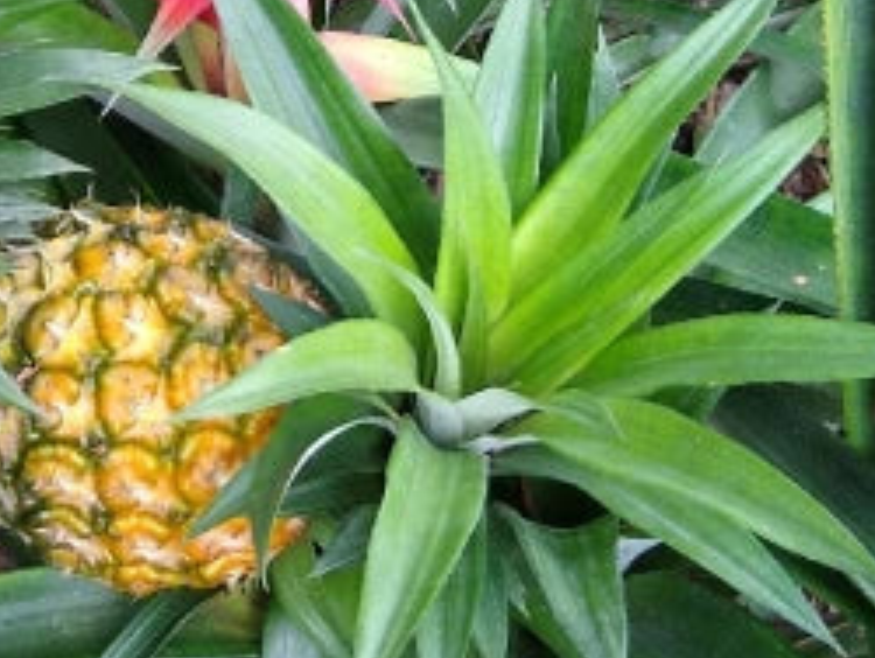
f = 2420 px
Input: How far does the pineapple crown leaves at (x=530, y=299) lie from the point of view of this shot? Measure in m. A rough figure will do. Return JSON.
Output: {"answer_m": 0.65}
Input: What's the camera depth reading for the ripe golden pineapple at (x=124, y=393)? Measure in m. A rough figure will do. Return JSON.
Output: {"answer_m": 0.74}
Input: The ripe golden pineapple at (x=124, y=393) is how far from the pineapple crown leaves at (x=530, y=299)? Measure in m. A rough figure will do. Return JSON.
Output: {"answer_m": 0.15}
